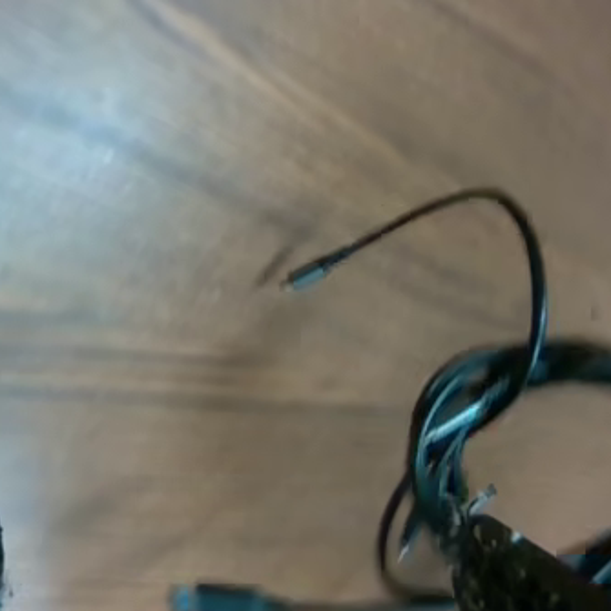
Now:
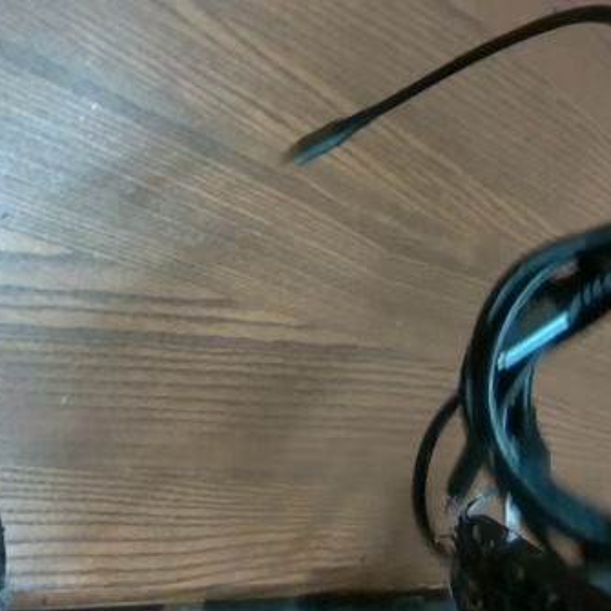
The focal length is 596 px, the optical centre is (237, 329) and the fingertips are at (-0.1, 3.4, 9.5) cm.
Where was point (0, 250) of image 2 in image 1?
[0, 309]
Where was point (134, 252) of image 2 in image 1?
[140, 311]
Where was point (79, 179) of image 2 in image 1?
[86, 233]
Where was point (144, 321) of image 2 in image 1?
[150, 383]
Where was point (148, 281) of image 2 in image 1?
[155, 341]
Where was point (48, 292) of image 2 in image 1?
[48, 353]
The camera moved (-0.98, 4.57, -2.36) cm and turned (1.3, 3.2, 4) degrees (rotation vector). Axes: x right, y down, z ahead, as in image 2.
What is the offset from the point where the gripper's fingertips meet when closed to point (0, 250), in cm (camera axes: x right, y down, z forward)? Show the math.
Same point in image 1: (0, 309)
Lens distortion: small
With the camera's turn undone = (0, 309) rotated by (-1.3, -3.2, -4) degrees = (-40, 340)
Shift in y = 340 - 250 = 90 px
Pixels from centre = 340 - 329 = 11 px
Depth = (focal length * move down - pixels from centre * move ahead) / shift = (596 * 4.57 - 11 * (-2.36)) / 90 = (2723.72 - (-25.96)) / 90 = 2749.68 / 90 = 30.6 cm
Right of the camera = (x - centre x) * depth / focal length = (0 - 237) * 30.6 / 596 = -12.2 cm
Down from the camera = (y - centre y) * depth / focal length = (250 - 329) * 30.6 / 596 = -4.1 cm
Offset = (right, down, depth) - fingertips = (-12.2, -4.1, 30.6) - (-0.1, 3.4, 9.5) = (-12.1, -7.5, 21.1) cm
Is that point where the fingertips would close? no
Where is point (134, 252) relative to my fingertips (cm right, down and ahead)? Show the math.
Same point in image 1: (140, 311)
Lens distortion: small
With the camera's turn undone = (140, 311) rotated by (-1.3, -3.2, -4) degrees = (105, 332)
Shift in y = 332 - 252 = 80 px
Pixels from centre = 332 - 329 = 3 px
Depth = (focal length * move down - pixels from centre * move ahead) / shift = (596 * 4.57 - 3 * (-2.36)) / 80 = (2723.72 - (-7.08)) / 80 = 2730.8 / 80 = 34.1 cm
Right of the camera = (x - centre x) * depth / focal length = (134 - 237) * 34.1 / 596 = -5.9 cm
Down from the camera = (y - centre y) * depth / focal length = (252 - 329) * 34.1 / 596 = -4.4 cm
Offset = (right, down, depth) - fingertips = (-5.9, -4.4, 34.1) - (-0.1, 3.4, 9.5) = (-5.8, -7.8, 24.6) cm
Is that point where the fingertips would close? no
